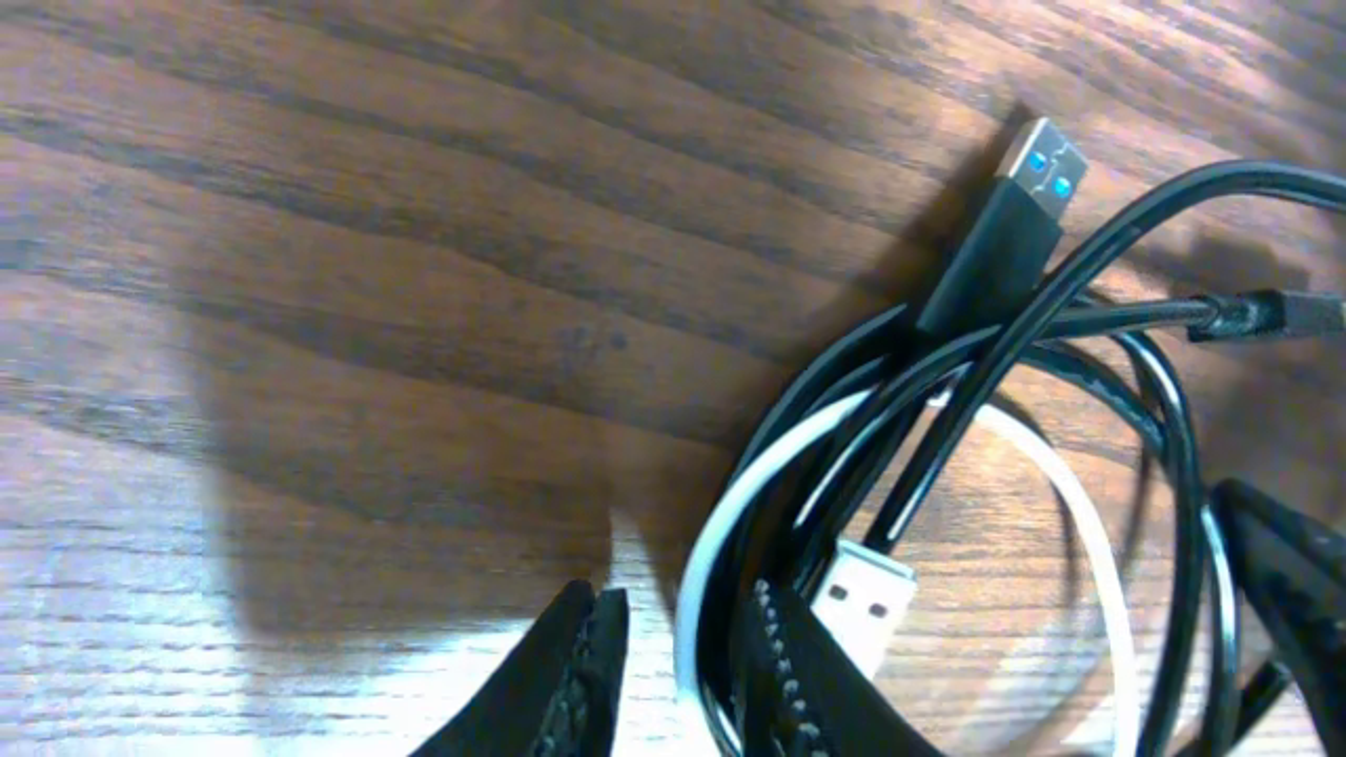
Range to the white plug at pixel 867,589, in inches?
4 inches.
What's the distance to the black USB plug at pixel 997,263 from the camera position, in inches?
4 inches.
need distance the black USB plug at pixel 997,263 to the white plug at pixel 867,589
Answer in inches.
2 inches.
